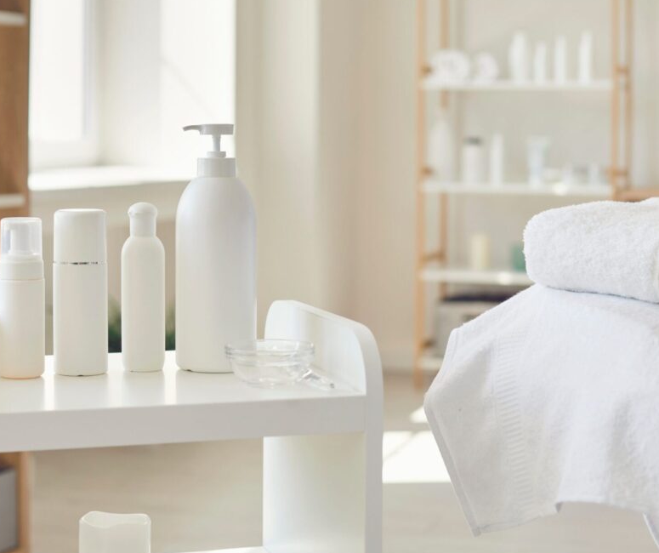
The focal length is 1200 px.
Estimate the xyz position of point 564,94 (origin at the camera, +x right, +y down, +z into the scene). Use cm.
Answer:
(88, -68, 448)

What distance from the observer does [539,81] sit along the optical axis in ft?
13.8

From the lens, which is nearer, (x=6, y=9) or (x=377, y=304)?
(x=6, y=9)

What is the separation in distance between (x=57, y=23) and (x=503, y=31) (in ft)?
5.51

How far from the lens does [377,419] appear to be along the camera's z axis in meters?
1.27

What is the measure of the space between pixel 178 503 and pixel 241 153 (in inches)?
61.9

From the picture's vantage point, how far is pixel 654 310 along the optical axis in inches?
52.3

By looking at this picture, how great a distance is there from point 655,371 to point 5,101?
1.67 meters

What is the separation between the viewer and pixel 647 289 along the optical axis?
1.33 m

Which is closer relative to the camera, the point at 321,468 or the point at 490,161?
the point at 321,468

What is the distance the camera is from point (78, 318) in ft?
4.41

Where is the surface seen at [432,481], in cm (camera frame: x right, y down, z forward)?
(28, 55, 323)

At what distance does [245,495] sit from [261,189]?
1.58m

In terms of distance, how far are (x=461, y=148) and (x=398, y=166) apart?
259 millimetres

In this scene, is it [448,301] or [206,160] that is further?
[448,301]

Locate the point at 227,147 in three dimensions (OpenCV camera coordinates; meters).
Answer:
(-0.35, -0.44, 4.16)

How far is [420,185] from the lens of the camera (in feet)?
14.2

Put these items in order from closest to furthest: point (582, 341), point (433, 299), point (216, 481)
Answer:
1. point (582, 341)
2. point (216, 481)
3. point (433, 299)

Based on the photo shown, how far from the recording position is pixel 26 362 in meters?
1.34

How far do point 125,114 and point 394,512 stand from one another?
5.92 feet

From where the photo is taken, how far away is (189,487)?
3.16 meters

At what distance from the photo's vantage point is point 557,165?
4541mm

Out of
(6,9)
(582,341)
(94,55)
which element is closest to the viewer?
(582,341)
